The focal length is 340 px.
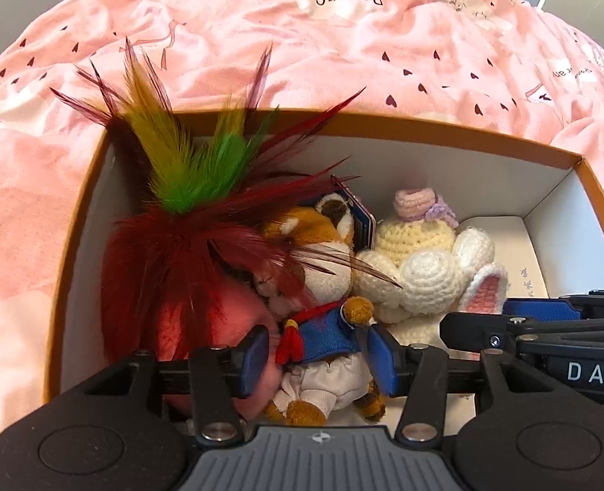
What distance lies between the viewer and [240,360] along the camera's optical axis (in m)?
0.098

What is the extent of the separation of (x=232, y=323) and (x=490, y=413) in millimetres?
111

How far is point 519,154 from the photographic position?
0.176m

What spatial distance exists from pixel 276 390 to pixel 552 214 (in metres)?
0.238

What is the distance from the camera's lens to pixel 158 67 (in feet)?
1.001

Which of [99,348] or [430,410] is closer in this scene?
[430,410]

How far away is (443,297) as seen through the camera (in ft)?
0.539

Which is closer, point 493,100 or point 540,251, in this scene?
point 540,251

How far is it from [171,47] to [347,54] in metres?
0.218

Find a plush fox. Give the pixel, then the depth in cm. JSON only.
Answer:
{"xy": [319, 266], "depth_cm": 16.7}

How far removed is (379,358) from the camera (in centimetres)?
11.9

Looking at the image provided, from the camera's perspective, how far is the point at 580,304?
13.9 centimetres

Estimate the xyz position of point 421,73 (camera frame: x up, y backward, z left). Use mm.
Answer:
(211, -360, -143)

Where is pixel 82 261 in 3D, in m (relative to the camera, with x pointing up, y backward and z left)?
(-0.006, -0.117, 0.089)

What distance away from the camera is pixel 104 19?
1.179ft

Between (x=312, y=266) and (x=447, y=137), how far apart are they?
10.0 cm

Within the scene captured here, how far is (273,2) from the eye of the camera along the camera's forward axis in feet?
1.304

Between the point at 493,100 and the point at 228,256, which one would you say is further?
the point at 493,100
